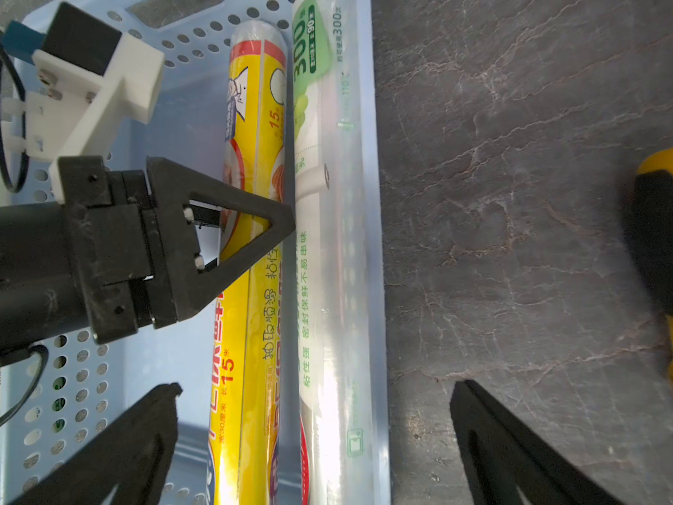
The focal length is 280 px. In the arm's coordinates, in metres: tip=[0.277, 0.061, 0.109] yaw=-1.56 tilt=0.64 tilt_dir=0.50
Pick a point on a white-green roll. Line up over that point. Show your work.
White-green roll: pixel (321, 284)
Where the gripper would land: (351, 357)
Gap right in the picture ≈ -0.016 m
Gap up in the picture ≈ 0.036 m
Picture right, in the arm's axes = (cos(yaw), sin(yaw)) = (cos(-1.56), sin(-1.56)) = (0.011, -1.000)
Picture up, in the arm's axes = (-sin(yaw), cos(yaw)) = (1.000, 0.011)
Move = gap right * picture right + gap up * picture up = -0.016 * (0.011, -1.000) + 0.036 * (1.000, 0.011) = (0.036, 0.016) m
Target = tip + move = (0.277, 0.061) + (0.036, 0.016) = (0.313, 0.077) m
Distance to move = sqrt(0.036^2 + 0.016^2) = 0.039 m
Lined up already (within 0.02 m)? 0.039 >= 0.02, so no
